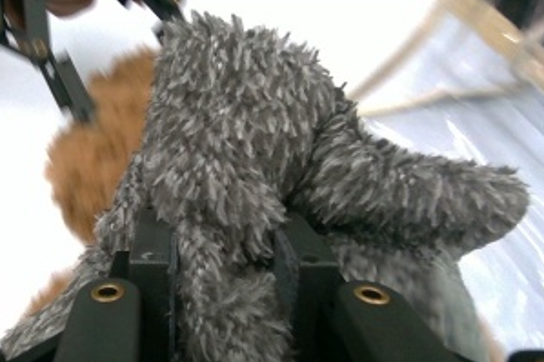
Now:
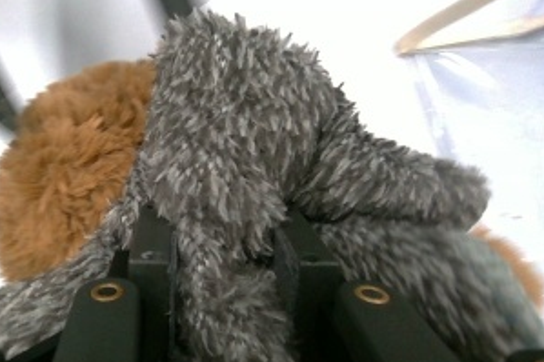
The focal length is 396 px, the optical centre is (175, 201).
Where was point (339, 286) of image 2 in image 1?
on the gripper
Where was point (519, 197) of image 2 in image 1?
hidden
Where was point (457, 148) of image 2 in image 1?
hidden
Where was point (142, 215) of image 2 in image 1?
on the gripper
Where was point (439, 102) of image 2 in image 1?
hidden
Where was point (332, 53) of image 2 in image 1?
hidden
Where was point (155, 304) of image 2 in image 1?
on the gripper
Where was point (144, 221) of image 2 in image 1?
on the gripper
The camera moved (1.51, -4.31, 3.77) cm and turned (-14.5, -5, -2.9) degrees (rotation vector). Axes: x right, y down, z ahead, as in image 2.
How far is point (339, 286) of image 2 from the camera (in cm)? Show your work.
In image 1: it moves with the camera, so can't triangulate
Estimated depth: about 7.4 cm
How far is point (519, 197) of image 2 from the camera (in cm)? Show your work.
In image 1: hidden, so can't triangulate
Estimated depth: about 22.4 cm
